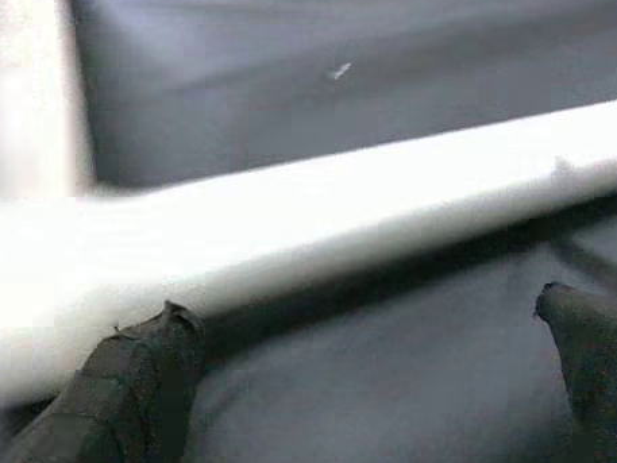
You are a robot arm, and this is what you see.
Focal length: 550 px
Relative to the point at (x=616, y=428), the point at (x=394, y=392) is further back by 0.090 m.
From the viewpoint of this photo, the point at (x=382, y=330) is 0.180 m away.
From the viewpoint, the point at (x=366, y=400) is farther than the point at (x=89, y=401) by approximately 0.094 m.
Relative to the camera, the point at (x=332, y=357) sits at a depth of 0.172 m.
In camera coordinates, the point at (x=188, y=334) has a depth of 0.097 m.
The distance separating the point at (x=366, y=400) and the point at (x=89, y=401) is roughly 0.108 m.
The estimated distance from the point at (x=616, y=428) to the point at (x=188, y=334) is 0.070 m.
